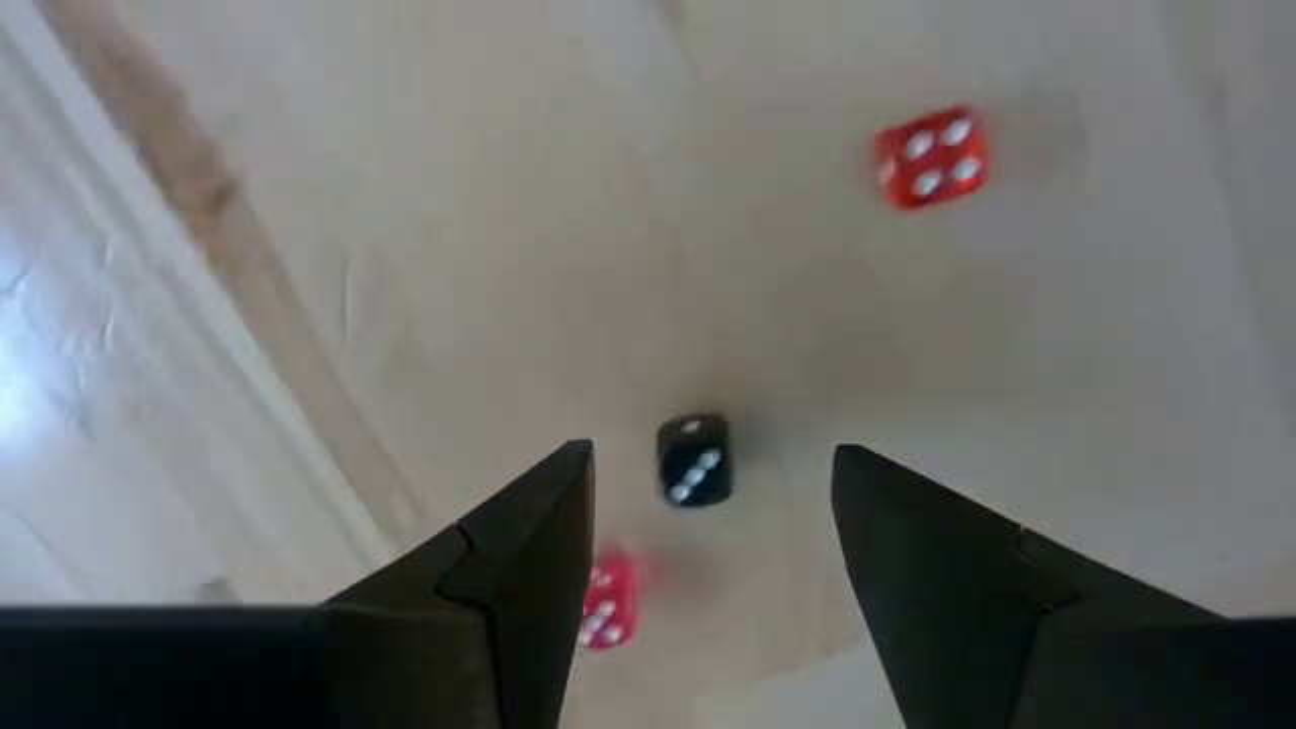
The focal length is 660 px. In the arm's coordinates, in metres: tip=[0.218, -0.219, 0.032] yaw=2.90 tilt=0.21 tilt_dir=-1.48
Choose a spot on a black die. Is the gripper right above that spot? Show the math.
Black die: pixel (691, 460)
Spot straight below the gripper: (712, 466)
Error right in the picture ≈ -0.004 m
Error up in the picture ≈ 0.001 m
Picture right, in the arm's axes = (cos(yaw), sin(yaw)) = (cos(2.90), sin(2.90)) = (-0.971, 0.239)
Picture up, in the arm's axes = (-sin(yaw), cos(yaw)) = (-0.239, -0.971)
Move = error right * picture right + error up * picture up = -0.004 * (-0.971, 0.239) + 0.001 * (-0.239, -0.971) = (0.004, -0.002) m
Goal = tip + move = (0.218, -0.219) + (0.004, -0.002) = (0.222, -0.221) m
Length of the move = sqrt(0.004^2 + (-0.002)^2) = 0.004 m
Lined up (within 0.02 m)? 0.004 < 0.02, so yes
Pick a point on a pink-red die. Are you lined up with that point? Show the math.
Pink-red die: pixel (606, 596)
Spot straight below the gripper: (712, 466)
Error right in the picture ≈ -0.021 m
Error up in the picture ≈ -0.031 m
Picture right, in the arm's axes = (cos(yaw), sin(yaw)) = (cos(2.90), sin(2.90)) = (-0.971, 0.239)
Picture up, in the arm's axes = (-sin(yaw), cos(yaw)) = (-0.239, -0.971)
Move = error right * picture right + error up * picture up = -0.021 * (-0.971, 0.239) + (-0.031) * (-0.239, -0.971) = (0.028, 0.025) m
Goal = tip + move = (0.218, -0.219) + (0.028, 0.025) = (0.246, -0.194) m
Length of the move = sqrt(0.028^2 + 0.025^2) = 0.038 m
Lined up (within 0.02 m)? 0.038 >= 0.02, so no
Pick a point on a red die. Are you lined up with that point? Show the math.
Red die: pixel (930, 156)
Spot straight below the gripper: (712, 466)
Error right in the picture ≈ 0.034 m
Error up in the picture ≈ 0.054 m
Picture right, in the arm's axes = (cos(yaw), sin(yaw)) = (cos(2.90), sin(2.90)) = (-0.971, 0.239)
Picture up, in the arm's axes = (-sin(yaw), cos(yaw)) = (-0.239, -0.971)
Move = error right * picture right + error up * picture up = 0.034 * (-0.971, 0.239) + 0.054 * (-0.239, -0.971) = (-0.046, -0.044) m
Goal = tip + move = (0.218, -0.219) + (-0.046, -0.044) = (0.172, -0.263) m
Length of the move = sqrt((-0.046)^2 + (-0.044)^2) = 0.064 m
Lined up (within 0.02 m)? 0.064 >= 0.02, so no
